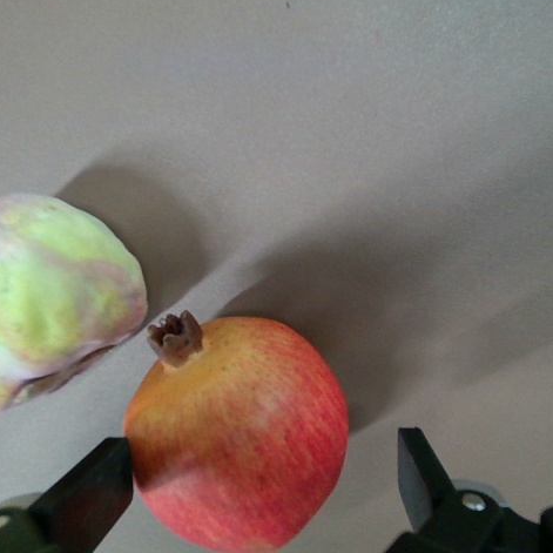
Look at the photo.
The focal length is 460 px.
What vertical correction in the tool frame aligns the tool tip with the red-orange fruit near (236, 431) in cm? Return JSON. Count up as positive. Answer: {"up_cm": 1.8}
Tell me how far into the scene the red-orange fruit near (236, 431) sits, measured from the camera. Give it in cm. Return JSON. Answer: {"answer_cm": 13.1}
